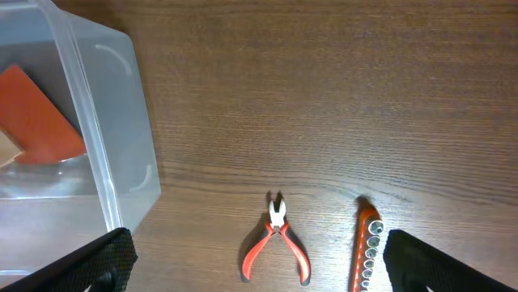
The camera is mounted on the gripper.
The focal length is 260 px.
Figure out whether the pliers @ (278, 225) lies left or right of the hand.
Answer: Right
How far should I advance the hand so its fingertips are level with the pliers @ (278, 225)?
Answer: 14.3 cm
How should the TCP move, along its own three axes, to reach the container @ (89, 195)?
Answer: 18.6 cm left, 9.8 cm down, 16.6 cm forward
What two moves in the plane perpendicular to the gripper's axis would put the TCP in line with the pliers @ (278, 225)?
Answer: 2.1 cm right, 11.9 cm down
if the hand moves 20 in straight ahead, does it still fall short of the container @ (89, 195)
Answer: No
